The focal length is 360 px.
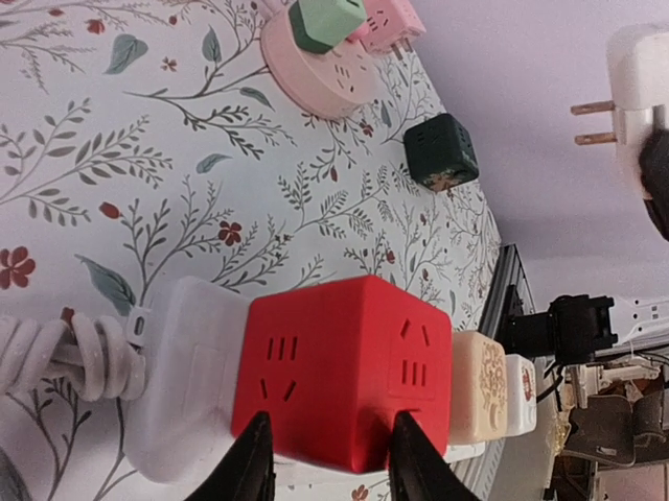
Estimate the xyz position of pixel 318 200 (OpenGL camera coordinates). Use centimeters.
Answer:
(-0.9, 2.9, -23.2)

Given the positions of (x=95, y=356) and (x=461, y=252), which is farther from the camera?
(x=461, y=252)

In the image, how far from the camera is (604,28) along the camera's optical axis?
0.353 meters

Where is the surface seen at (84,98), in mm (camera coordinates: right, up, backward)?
(-114, 68, -128)

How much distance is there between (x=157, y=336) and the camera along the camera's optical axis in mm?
114

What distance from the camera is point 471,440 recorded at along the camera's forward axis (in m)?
0.136

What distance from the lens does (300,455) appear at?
0.299 ft

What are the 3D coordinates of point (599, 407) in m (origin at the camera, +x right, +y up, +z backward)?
(1.263, -0.765, -1.233)

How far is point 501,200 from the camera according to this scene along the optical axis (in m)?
0.587

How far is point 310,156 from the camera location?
23.7cm

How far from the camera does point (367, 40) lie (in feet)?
1.112

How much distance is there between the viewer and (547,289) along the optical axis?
2.094 feet

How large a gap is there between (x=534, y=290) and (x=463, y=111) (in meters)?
0.393

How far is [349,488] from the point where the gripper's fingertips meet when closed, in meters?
0.139

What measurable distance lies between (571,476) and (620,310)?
3153mm

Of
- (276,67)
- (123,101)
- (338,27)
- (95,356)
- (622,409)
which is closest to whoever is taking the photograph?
(95,356)

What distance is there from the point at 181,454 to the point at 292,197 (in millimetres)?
154

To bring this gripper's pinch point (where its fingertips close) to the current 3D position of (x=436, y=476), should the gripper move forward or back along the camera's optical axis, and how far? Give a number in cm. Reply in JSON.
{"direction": "back", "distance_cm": 3.2}

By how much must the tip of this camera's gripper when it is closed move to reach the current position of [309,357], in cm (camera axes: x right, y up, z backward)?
(-0.7, 1.9, -1.1)

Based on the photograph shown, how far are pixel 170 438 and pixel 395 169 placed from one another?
0.284 metres

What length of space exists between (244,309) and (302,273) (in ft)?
0.241

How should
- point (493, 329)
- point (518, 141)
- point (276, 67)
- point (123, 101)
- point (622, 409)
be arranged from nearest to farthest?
point (123, 101), point (276, 67), point (493, 329), point (518, 141), point (622, 409)

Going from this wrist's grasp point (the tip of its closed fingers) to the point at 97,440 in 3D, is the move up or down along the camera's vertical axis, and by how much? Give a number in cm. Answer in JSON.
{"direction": "down", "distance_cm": 2.3}

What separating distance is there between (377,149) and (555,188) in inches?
15.90

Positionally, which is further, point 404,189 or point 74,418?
point 404,189

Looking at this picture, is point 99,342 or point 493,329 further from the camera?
point 493,329

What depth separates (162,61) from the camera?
0.164m
